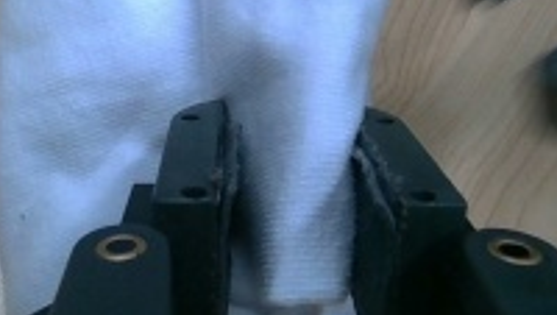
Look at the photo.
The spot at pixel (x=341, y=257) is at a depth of 9.1 cm.
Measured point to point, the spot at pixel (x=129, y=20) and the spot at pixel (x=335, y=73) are 3.2 cm apart.
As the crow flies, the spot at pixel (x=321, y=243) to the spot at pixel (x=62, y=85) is 4.6 cm.
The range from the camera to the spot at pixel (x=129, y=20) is 9.0 cm.
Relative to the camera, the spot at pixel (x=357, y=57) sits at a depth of 9.0 cm.
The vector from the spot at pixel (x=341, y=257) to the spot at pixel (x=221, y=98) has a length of 3.0 cm.
